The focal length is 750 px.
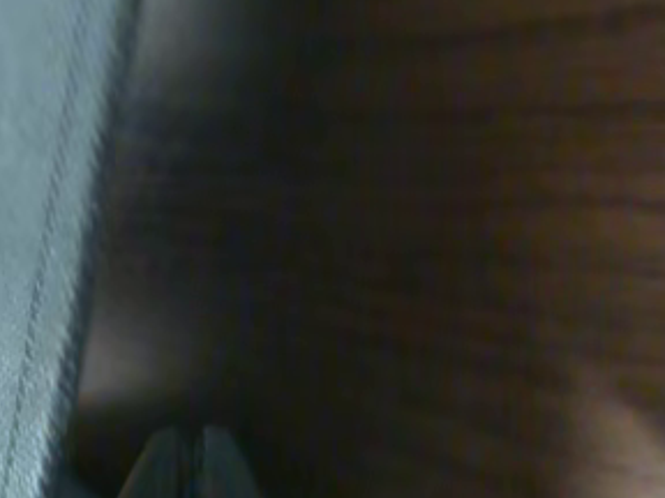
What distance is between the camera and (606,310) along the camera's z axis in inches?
4.12

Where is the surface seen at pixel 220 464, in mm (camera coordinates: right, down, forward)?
(-12, 23, 79)

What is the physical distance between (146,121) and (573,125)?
0.364 feet

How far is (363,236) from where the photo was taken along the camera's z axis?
0.133 meters

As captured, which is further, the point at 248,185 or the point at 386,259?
the point at 248,185

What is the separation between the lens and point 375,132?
13.1 cm

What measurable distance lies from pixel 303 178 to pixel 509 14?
4.9 centimetres

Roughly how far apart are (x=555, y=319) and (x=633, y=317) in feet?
0.034

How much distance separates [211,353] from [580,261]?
8.7 cm

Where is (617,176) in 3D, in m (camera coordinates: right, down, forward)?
(0.035, -0.009, 0.103)

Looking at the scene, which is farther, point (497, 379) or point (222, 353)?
point (222, 353)

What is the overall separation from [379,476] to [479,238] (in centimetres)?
4.5

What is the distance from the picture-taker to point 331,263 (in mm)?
139

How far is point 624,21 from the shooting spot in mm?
101

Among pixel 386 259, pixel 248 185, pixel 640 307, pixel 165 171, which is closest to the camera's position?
pixel 640 307

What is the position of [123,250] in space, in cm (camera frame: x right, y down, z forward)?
(-5.6, 0.0, 19.4)

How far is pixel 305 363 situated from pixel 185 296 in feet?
0.135

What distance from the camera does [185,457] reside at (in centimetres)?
8.1

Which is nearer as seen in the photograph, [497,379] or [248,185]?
[497,379]

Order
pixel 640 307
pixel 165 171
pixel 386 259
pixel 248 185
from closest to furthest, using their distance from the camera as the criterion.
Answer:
pixel 640 307
pixel 386 259
pixel 248 185
pixel 165 171

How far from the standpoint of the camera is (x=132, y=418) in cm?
19.3

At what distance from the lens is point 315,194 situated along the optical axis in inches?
5.57

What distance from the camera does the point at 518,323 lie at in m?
0.113
